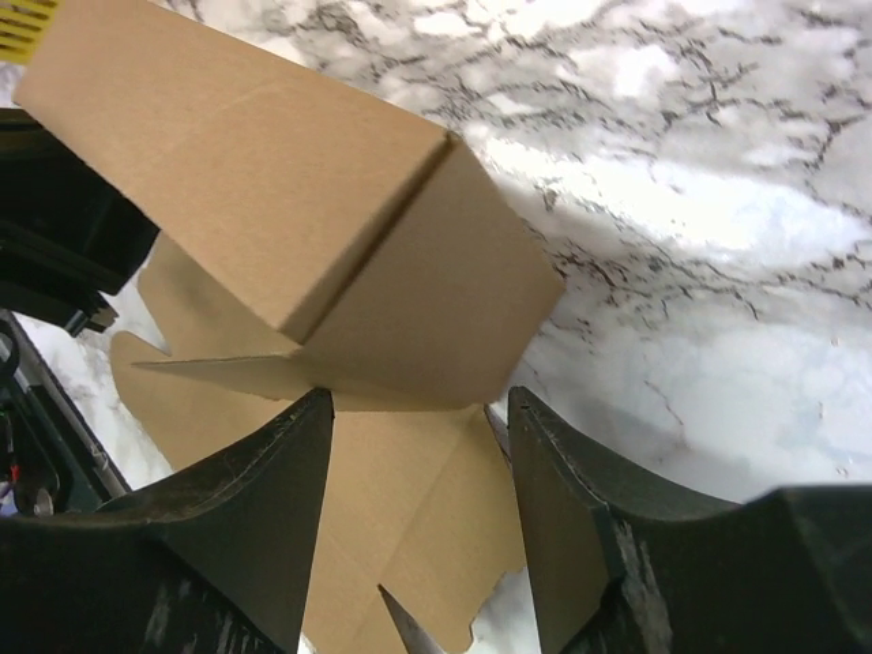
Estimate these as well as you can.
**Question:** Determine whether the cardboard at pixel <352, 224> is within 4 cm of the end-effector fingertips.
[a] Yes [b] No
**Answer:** b

